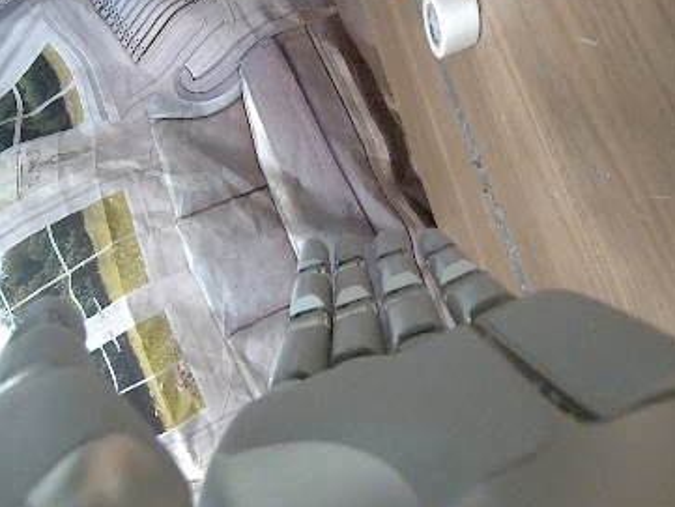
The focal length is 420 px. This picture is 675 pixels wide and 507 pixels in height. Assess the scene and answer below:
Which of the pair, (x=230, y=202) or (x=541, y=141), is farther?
(x=230, y=202)

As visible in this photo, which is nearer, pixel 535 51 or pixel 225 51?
pixel 535 51

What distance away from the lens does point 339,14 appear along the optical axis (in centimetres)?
67.5

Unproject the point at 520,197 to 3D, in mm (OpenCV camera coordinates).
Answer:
(129, -36, 305)

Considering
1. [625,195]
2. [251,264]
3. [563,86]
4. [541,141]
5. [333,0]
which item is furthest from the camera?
[333,0]

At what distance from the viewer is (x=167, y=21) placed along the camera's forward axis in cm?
66.9

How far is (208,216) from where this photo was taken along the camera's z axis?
0.61 m

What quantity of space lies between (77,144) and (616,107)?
2.466ft

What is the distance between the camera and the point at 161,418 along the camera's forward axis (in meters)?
0.58

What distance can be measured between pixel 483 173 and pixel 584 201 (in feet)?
0.46

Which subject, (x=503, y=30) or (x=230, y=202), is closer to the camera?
(x=503, y=30)

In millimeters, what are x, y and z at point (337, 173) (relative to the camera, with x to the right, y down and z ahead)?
(-2, -111, 638)

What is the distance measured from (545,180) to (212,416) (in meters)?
0.52

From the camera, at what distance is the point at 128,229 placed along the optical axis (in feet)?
1.99

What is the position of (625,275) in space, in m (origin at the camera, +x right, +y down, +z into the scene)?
(0.140, 0.010, 0.212)

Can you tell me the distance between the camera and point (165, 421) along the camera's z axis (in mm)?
576

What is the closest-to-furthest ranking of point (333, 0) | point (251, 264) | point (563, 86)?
point (563, 86), point (251, 264), point (333, 0)

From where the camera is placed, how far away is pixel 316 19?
2.168 ft

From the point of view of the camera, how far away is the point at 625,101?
0.581ft

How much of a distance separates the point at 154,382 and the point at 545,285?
20.18 inches

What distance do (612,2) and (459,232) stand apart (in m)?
0.33

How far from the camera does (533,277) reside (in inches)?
12.64

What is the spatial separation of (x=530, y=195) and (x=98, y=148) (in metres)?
0.66
